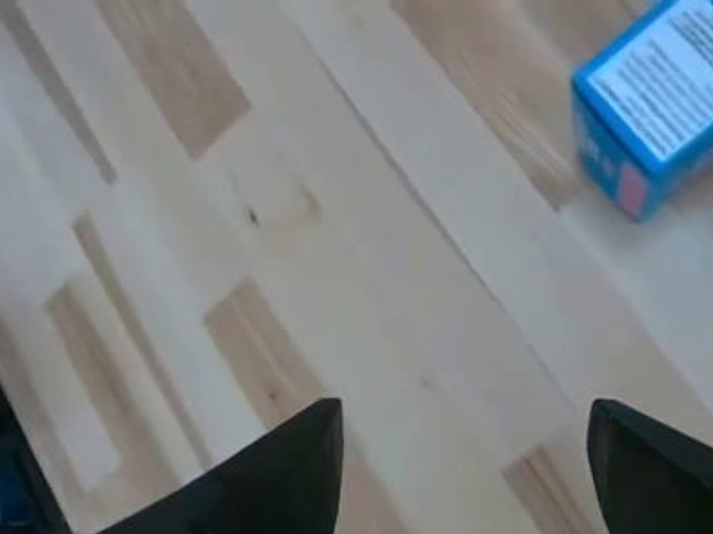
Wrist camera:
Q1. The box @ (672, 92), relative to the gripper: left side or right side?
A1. right

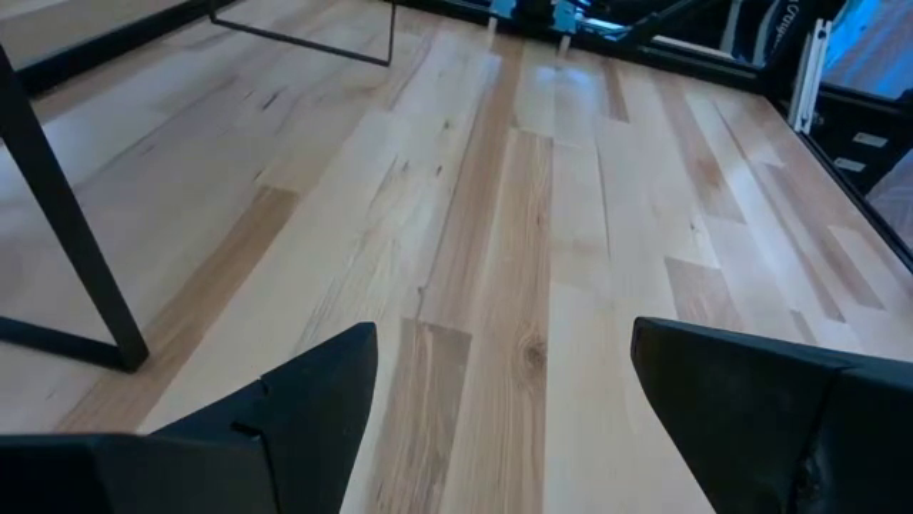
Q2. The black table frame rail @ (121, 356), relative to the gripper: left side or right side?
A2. left

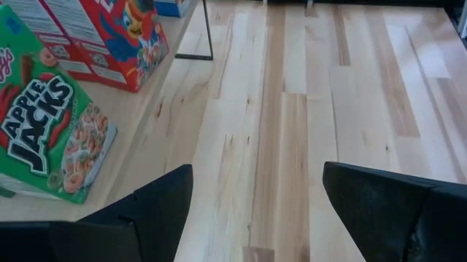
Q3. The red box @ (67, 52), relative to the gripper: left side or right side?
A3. left

